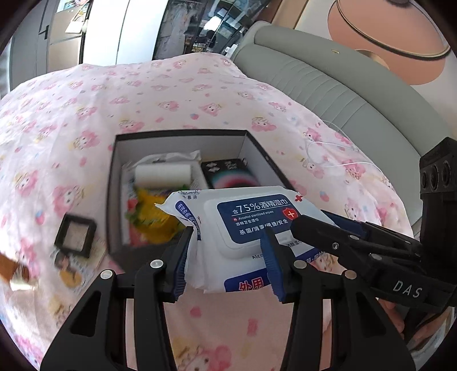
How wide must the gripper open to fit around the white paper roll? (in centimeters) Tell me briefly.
4.4 cm
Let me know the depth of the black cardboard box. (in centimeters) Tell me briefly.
39.6 cm, roughly.
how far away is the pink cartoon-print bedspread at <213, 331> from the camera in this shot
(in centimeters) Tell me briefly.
Roughly 18.8 cm from the viewpoint.
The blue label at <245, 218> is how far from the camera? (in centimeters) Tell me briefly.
It's about 13.7 cm away.
